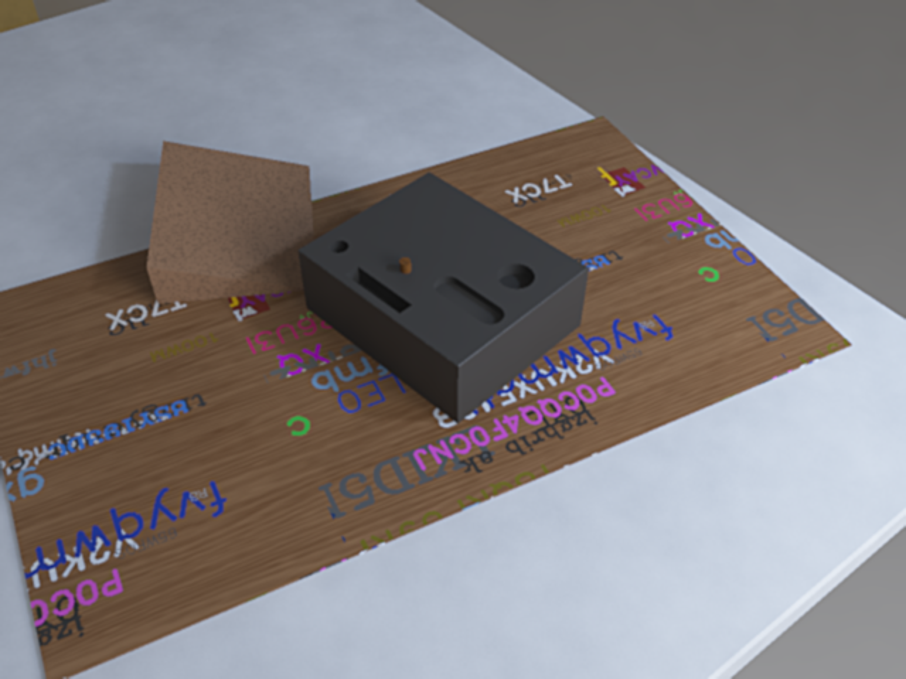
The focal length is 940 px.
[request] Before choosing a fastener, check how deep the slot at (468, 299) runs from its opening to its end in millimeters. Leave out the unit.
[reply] 6
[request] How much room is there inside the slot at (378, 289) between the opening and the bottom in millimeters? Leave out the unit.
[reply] 12
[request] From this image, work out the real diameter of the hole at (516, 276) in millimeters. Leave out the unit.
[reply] 23
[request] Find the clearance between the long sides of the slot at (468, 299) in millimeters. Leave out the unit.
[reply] 17
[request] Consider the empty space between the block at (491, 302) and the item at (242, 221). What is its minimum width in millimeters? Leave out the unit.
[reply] 9
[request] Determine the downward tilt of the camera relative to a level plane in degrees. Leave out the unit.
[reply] 46
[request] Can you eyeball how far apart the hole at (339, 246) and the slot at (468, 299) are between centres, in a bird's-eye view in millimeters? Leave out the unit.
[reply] 92
